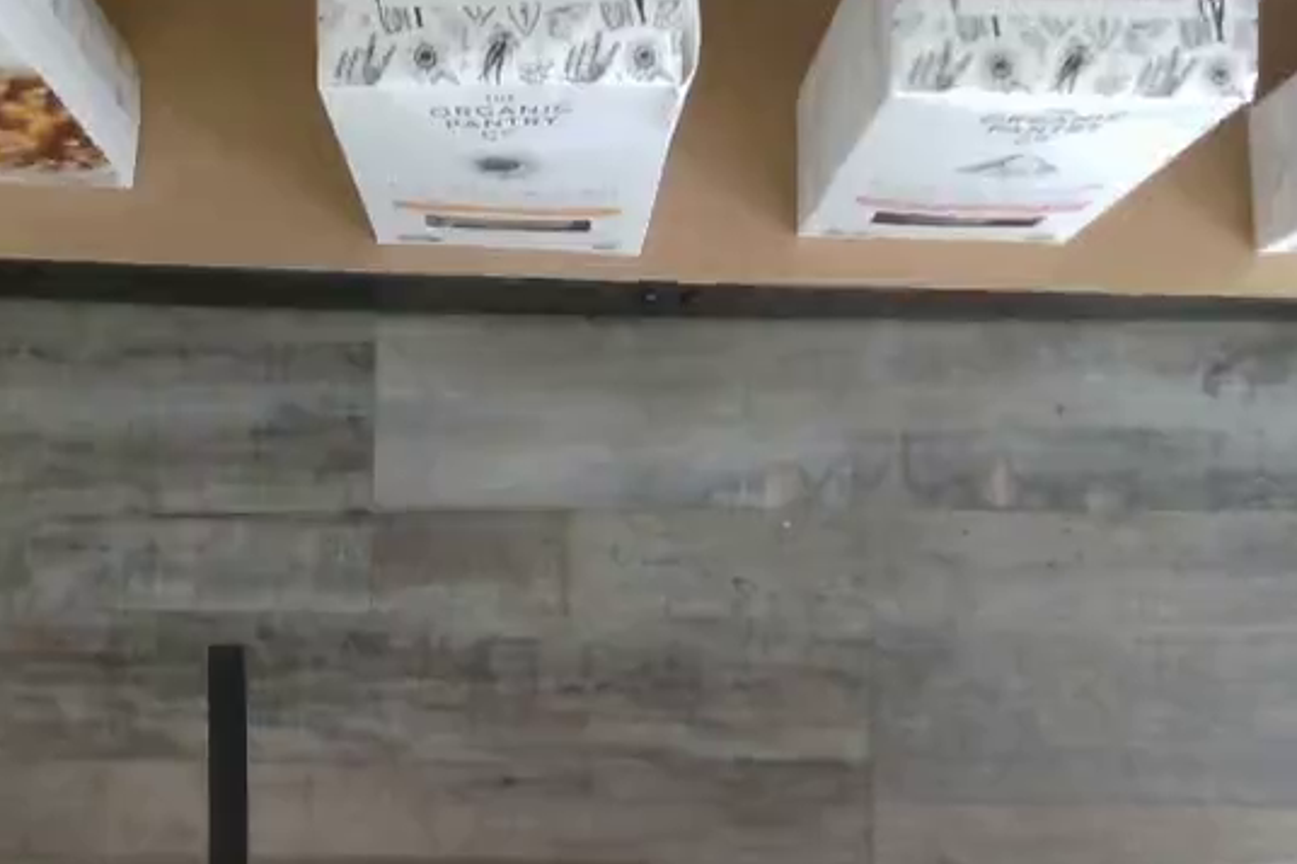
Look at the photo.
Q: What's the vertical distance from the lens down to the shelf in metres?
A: 0.654
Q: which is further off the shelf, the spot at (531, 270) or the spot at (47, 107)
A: spot at (47, 107)
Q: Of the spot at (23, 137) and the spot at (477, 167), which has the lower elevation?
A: spot at (23, 137)
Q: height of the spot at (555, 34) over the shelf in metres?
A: 0.186
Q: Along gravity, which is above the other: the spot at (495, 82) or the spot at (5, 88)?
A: spot at (495, 82)
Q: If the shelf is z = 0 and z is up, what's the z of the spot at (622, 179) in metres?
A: 0.098
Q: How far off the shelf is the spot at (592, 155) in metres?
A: 0.124
